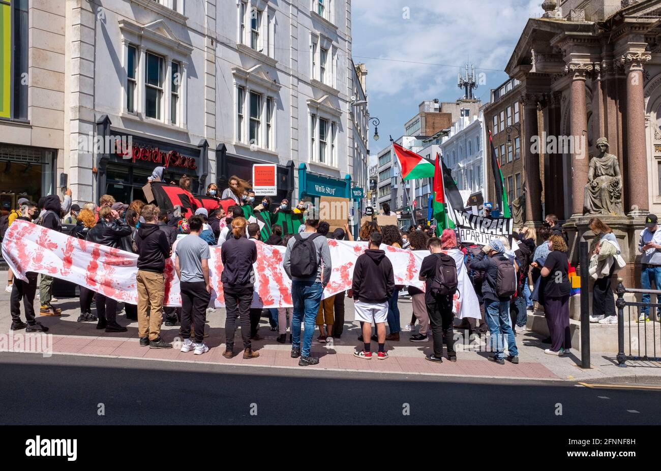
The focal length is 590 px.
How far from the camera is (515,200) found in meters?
19.7

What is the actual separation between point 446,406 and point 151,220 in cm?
493

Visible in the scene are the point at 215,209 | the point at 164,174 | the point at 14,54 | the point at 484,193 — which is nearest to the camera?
the point at 215,209

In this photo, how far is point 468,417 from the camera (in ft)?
19.7

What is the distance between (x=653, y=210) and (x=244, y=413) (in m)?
14.1

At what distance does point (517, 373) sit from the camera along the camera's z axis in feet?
27.8

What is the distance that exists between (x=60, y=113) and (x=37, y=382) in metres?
12.2

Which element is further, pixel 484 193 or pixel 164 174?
pixel 484 193

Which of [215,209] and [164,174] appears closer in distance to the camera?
[215,209]

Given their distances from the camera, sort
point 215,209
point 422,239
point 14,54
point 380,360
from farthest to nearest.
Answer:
point 14,54 → point 215,209 → point 422,239 → point 380,360

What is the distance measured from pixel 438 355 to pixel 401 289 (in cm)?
240

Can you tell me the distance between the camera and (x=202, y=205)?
14797mm

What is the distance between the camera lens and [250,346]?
8555 mm

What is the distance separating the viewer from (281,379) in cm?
741

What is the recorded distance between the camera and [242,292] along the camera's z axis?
332 inches

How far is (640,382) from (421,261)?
12.8ft

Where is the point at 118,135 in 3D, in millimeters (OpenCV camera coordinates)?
(-6355, -2998, 17766)

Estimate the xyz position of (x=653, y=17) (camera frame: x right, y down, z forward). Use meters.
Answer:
(8.06, -5.46, 14.81)

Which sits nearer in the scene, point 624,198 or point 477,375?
point 477,375

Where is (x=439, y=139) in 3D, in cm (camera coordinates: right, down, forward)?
(1353, -1186, 7362)

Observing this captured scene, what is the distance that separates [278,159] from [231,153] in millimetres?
3628

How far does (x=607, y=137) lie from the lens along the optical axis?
1578 cm

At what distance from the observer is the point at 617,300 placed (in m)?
8.49
